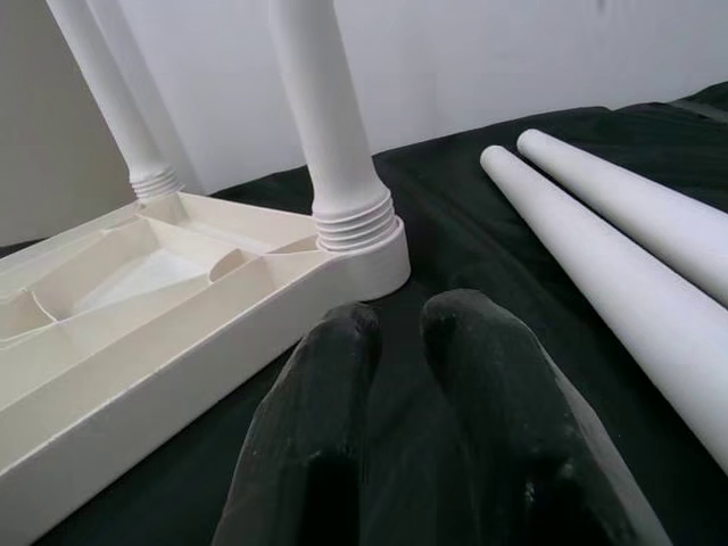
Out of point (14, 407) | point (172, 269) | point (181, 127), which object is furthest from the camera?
point (181, 127)

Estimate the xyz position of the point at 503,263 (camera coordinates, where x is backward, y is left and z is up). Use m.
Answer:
(-0.263, -0.079, 0.002)

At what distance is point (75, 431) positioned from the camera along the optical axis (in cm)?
17.1

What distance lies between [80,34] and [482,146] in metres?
0.38

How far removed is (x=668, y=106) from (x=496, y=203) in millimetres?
220

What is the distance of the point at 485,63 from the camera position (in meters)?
0.43

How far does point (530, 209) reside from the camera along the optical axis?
0.854ft

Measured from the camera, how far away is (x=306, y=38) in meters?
0.21

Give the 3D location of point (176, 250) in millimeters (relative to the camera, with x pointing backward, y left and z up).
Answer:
(-399, 163, 14)

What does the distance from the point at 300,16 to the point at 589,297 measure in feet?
0.56

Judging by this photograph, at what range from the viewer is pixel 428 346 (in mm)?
96

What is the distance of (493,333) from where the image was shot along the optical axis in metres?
0.07

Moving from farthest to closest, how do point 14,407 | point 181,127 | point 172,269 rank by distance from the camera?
point 181,127
point 172,269
point 14,407

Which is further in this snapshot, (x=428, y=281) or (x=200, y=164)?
(x=200, y=164)

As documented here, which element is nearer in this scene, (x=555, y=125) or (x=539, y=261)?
(x=539, y=261)

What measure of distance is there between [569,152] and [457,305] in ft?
0.86

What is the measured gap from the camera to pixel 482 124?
1.500ft

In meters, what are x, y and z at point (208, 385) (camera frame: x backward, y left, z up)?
(-0.206, 0.070, -0.053)

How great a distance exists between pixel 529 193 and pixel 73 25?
16.15 inches

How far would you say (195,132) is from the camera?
0.52 metres

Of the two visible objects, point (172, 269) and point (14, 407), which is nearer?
point (14, 407)

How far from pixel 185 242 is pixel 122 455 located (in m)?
0.22

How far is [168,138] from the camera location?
0.53m
